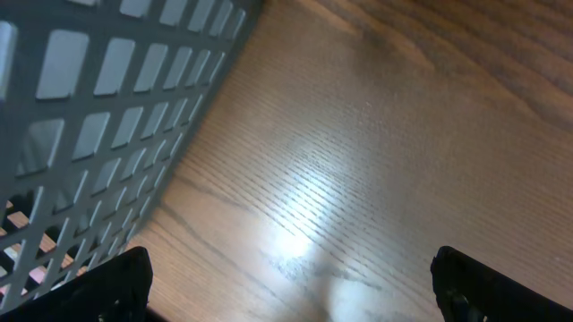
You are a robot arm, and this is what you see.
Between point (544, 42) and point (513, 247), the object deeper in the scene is point (513, 247).
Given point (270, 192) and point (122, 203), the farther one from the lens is point (270, 192).
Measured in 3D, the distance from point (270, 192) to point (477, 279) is 21 centimetres.
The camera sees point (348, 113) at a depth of 24 centimetres.
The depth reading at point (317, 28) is 23 centimetres.
